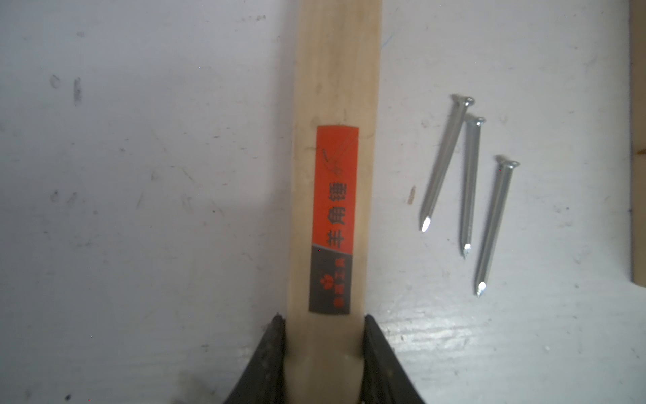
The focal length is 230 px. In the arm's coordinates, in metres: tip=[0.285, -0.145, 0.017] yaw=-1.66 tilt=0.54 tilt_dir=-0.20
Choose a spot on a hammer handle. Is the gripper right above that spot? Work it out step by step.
Hammer handle: pixel (332, 88)
Where the gripper would land: (321, 325)
Gap right in the image ~ 0.003 m
Gap up in the image ~ 0.087 m
Image right, in the arm's axes = (cos(yaw), sin(yaw)) = (cos(-1.66), sin(-1.66)) = (-0.089, -0.996)
Image up, in the arm's axes = (-sin(yaw), cos(yaw)) = (0.996, -0.089)
Move = gap right * image right + gap up * image up = 0.003 * (-0.089, -0.996) + 0.087 * (0.996, -0.089) = (0.086, -0.011) m
New position = tip + move = (0.285, -0.145) + (0.086, -0.011) = (0.371, -0.156) m
Distance to move = sqrt(0.086**2 + (-0.011)**2) = 0.087 m
Lined up (within 0.02 m)? 0.087 >= 0.02, so no
